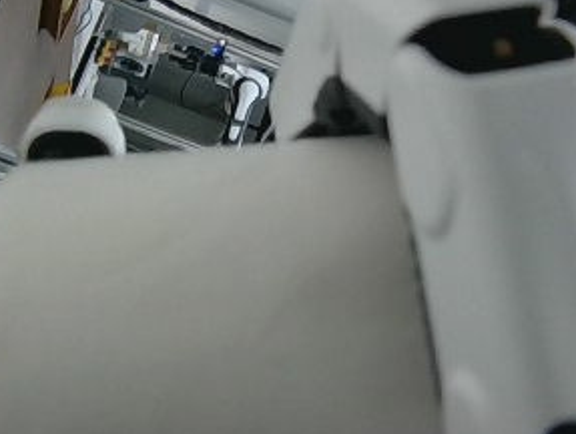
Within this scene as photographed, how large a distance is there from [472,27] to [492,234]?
0.067 ft

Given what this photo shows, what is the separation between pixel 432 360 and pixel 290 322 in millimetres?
16

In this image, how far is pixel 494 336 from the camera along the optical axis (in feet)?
0.257

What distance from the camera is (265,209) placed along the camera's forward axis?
0.345ft

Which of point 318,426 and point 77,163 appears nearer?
point 318,426

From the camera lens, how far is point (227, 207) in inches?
4.19

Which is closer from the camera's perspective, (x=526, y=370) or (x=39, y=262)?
(x=526, y=370)

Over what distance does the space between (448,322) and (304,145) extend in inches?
1.42

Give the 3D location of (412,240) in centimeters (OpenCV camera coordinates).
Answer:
(1.2, 0.2, 9.2)

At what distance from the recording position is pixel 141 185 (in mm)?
112

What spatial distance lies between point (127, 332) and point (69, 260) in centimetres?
1.2

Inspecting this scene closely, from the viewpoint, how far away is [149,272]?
0.340ft

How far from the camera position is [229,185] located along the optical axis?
10.9cm

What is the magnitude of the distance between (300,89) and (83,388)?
0.148ft

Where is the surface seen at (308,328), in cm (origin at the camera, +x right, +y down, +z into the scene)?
(0.2, 1.2, 9.9)

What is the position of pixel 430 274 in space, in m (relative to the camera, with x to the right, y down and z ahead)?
(0.013, 0.005, 0.086)

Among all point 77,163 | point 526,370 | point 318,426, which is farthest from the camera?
point 77,163

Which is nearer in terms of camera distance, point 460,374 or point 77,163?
point 460,374

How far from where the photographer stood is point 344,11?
0.328ft

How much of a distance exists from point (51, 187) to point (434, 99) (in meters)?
0.054

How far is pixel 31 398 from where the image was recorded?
0.332 feet

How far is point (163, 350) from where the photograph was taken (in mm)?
100

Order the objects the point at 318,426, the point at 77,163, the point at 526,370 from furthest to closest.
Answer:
the point at 77,163 → the point at 318,426 → the point at 526,370
